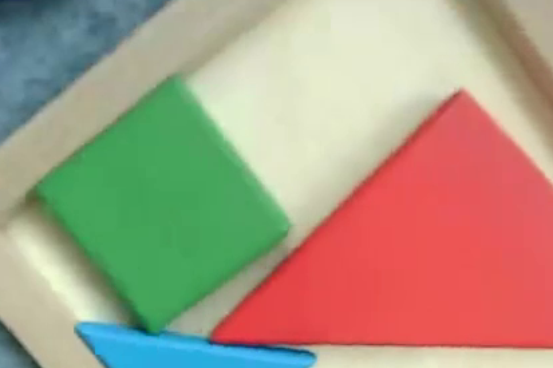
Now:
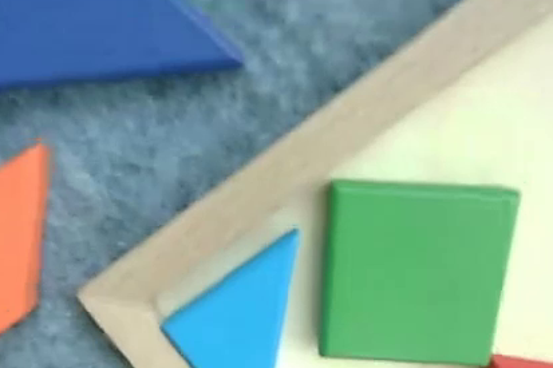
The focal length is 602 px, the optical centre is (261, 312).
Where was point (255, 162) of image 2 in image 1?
[91, 71]
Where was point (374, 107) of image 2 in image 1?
[204, 16]
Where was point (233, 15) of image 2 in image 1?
out of view
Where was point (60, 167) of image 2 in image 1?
out of view
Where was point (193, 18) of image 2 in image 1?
out of view
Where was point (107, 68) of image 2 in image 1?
out of view
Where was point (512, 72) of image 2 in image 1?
out of view
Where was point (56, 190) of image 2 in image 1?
out of view
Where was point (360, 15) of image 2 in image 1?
out of view
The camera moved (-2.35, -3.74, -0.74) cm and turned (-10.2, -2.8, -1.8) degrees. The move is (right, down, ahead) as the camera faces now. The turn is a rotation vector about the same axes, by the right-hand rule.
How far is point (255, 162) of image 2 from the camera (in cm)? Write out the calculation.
Match in image 1: (91, 71)
Lens distortion: small
With the camera's turn undone = (91, 71) rotated by (10.2, 2.8, 1.8) degrees = (118, -66)
Disparity in y = -66 - 162 = -228 px
Pixels from centre = -66 - 312 = -378 px
Depth = (focal length × move down - pixels from centre × move ahead) / disparity = (602 × (-3.74) - (-378) × (-0.74)) / (-228) = (-2251.48 - 279.72) / (-228) = -2531.2 / (-228) = 11.1 cm
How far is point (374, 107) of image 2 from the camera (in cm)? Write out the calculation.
Match in image 1: (204, 16)
Lens distortion: small
With the camera's turn undone = (204, 16) rotated by (10.2, 2.8, 1.8) degrees = (241, -132)
Disparity in y = -132 - 107 = -239 px
Pixels from centre = -132 - 312 = -444 px
Depth = (focal length × move down - pixels from centre × move ahead) / disparity = (602 × (-3.74) - (-444) × (-0.74)) / (-239) = (-2251.48 - 328.56) / (-239) = -2580.04 / (-239) = 10.8 cm
